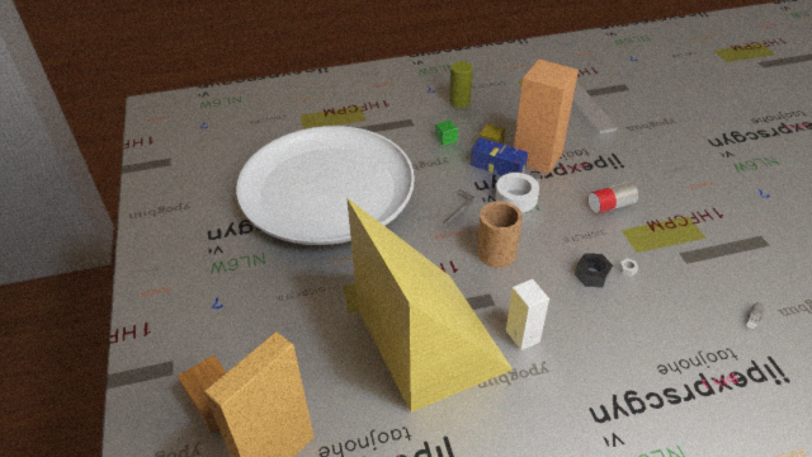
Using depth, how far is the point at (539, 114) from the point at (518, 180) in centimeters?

About 8.0 cm

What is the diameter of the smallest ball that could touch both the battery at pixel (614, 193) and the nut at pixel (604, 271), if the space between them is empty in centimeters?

About 7.3 cm

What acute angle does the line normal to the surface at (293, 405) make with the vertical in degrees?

About 90 degrees

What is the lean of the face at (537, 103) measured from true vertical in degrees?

About 0 degrees

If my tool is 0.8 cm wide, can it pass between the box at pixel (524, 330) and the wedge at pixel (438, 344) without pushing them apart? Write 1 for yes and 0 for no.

1

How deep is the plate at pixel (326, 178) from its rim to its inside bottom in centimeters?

About 1.7 cm

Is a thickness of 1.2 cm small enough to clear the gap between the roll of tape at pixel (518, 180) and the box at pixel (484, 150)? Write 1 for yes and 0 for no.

0

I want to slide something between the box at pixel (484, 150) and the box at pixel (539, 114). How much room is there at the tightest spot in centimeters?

About 0.5 cm

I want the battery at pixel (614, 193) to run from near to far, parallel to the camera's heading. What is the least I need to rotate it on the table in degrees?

About 70 degrees

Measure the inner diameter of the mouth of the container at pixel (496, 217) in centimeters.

About 3.5 cm

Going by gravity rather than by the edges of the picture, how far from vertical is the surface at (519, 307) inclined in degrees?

About 1 degree

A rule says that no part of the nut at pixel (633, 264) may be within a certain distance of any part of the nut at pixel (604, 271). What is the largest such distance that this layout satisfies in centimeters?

About 1.3 cm

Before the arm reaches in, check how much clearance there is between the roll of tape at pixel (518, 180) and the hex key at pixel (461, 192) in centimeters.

About 2.3 cm

